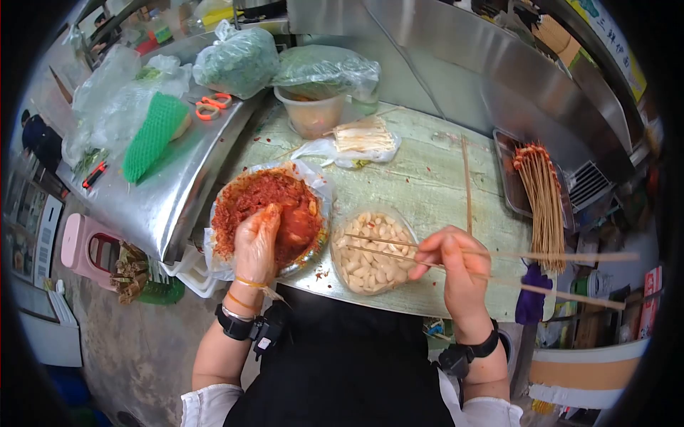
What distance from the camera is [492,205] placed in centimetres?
46.7

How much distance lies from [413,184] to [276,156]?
326mm

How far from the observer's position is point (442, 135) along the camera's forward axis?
0.54m

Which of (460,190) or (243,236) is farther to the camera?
(460,190)

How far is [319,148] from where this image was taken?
485 mm

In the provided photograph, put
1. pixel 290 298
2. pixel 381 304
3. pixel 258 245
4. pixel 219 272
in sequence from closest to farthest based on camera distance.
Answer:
pixel 258 245
pixel 219 272
pixel 381 304
pixel 290 298

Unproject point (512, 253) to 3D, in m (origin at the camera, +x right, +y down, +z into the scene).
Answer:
(0.440, 0.101, 0.419)

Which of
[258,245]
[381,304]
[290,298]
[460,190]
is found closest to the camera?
[258,245]

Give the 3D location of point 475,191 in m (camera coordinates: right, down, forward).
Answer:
(0.347, -0.054, 0.478)

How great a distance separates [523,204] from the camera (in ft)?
1.66

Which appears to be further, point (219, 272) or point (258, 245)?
point (219, 272)

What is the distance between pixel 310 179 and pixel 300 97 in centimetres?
24.9

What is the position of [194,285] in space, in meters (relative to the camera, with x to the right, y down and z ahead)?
(-0.534, 0.270, 0.652)

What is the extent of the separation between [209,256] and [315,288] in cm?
20.4

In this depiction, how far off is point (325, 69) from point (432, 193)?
35.1 centimetres

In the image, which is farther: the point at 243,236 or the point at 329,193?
the point at 329,193

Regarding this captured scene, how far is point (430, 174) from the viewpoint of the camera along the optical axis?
491 millimetres

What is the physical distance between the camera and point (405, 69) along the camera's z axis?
535 millimetres

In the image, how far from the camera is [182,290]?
0.82 metres

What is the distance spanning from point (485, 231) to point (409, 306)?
262 mm

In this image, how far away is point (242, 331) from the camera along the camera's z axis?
0.875 ft

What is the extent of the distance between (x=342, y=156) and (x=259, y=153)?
8.14 inches

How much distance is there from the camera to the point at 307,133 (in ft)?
1.61
